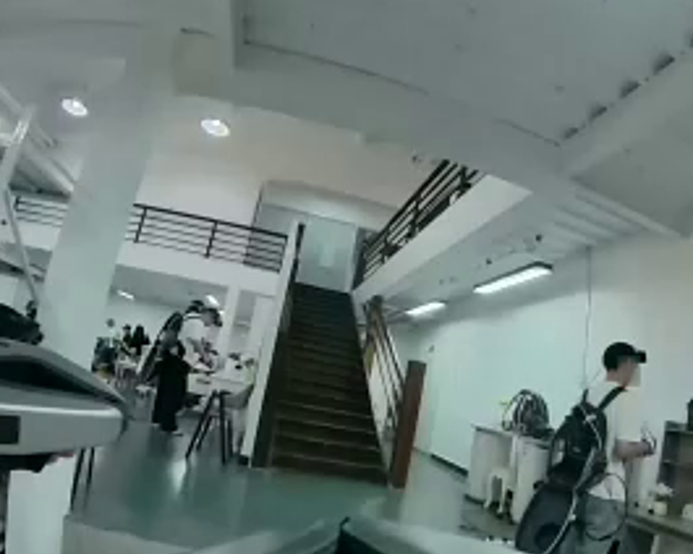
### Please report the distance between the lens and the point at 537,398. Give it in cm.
322.1 centimeters

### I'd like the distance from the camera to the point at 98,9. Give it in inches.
68.4 inches

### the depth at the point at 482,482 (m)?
3.401 meters

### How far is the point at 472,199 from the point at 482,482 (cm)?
266.3 centimeters

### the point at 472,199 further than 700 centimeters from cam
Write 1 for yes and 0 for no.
0

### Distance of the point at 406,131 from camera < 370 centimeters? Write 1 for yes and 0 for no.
1

